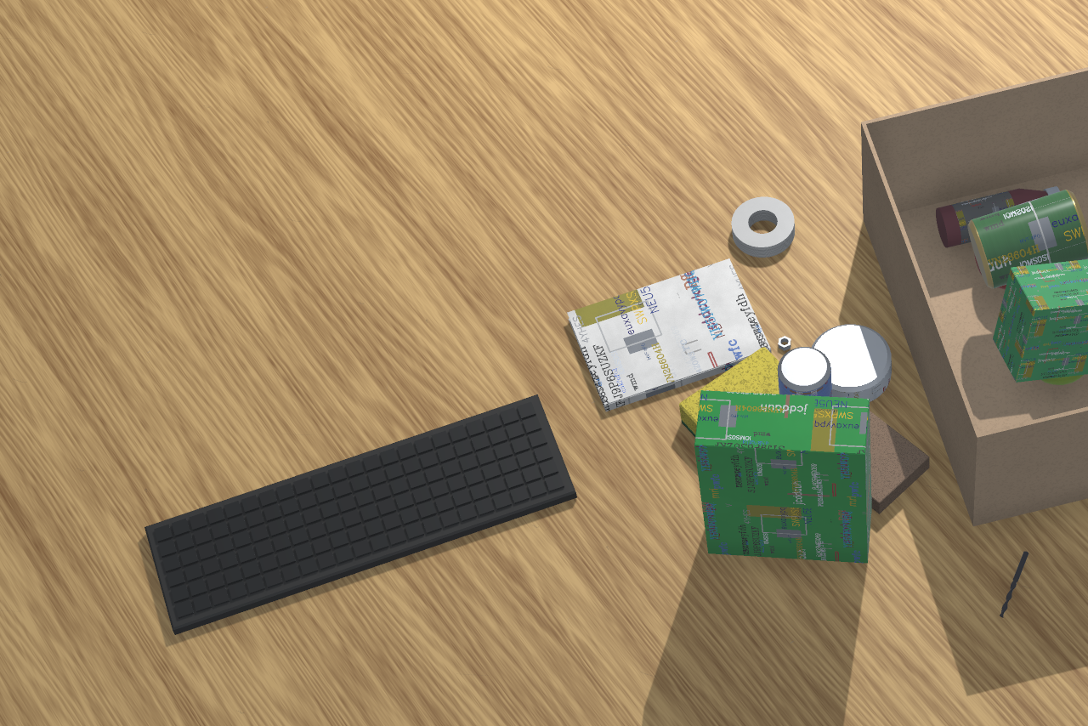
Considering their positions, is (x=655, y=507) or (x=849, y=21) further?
(x=849, y=21)

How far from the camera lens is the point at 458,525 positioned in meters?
2.641

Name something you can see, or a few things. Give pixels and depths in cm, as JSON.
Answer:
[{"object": "keyboard", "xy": [358, 513], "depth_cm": 265.9}]

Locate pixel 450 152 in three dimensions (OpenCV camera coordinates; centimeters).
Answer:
(-10.7, -23.9, 293.0)

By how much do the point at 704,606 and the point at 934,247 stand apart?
0.494 m

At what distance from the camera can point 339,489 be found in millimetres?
2678

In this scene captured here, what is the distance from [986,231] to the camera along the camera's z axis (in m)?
2.610

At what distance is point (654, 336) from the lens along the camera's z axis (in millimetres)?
2743

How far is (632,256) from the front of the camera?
2820mm

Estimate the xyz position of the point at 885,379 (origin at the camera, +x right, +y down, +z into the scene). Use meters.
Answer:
(0.353, 0.017, 2.666)

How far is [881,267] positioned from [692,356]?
0.231 metres

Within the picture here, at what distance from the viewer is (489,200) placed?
2.886 m

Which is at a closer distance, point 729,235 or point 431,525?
point 431,525

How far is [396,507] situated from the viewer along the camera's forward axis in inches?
104.78

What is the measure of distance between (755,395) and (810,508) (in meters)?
0.133

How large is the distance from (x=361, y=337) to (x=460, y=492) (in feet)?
0.800

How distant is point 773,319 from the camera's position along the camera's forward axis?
2753mm

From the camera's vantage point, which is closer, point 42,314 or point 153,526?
point 153,526
